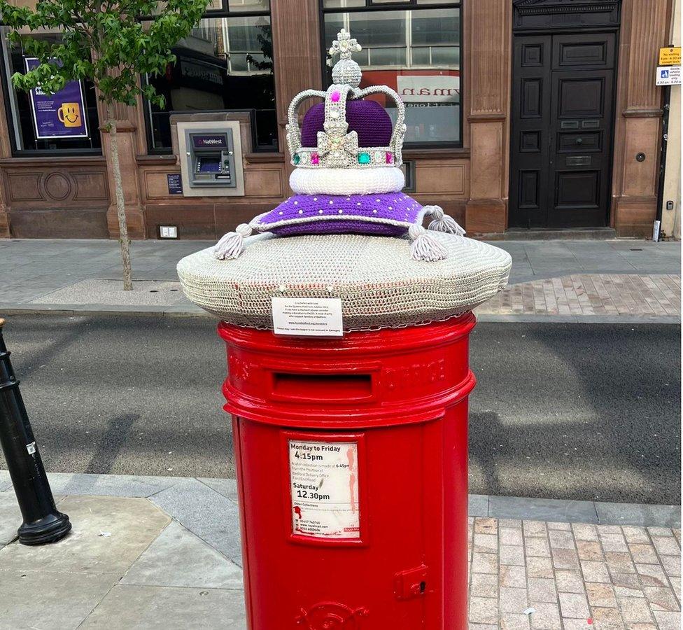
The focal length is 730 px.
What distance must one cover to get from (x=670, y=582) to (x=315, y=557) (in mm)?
2026

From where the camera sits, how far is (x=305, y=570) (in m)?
2.04

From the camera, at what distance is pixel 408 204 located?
223cm

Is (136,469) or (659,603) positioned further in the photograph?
(136,469)

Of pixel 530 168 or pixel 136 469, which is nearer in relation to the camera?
pixel 136 469

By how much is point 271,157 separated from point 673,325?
7708 millimetres

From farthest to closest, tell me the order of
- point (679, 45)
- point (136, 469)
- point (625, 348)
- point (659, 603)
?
point (679, 45) > point (625, 348) > point (136, 469) > point (659, 603)

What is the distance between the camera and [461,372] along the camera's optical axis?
6.63 ft

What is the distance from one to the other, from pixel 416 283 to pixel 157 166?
486 inches

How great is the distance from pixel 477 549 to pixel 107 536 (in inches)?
73.6

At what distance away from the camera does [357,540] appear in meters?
1.98

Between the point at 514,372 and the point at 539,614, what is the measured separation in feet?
11.2

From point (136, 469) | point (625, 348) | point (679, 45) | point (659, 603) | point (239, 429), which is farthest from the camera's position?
point (679, 45)

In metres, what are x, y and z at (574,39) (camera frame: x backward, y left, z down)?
(-12.25, -3.91, -4.63)

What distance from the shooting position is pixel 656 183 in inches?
481

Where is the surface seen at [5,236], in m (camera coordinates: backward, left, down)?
(-14.06, 6.47, -1.52)

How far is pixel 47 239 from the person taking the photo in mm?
13906

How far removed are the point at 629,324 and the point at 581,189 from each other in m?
5.85

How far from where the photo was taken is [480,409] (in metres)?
5.52

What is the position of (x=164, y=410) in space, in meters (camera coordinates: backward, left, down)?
(-5.69, 1.39, 0.75)

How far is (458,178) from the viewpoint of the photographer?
41.7 ft

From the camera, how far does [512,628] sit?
299 cm

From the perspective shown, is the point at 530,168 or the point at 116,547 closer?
the point at 116,547
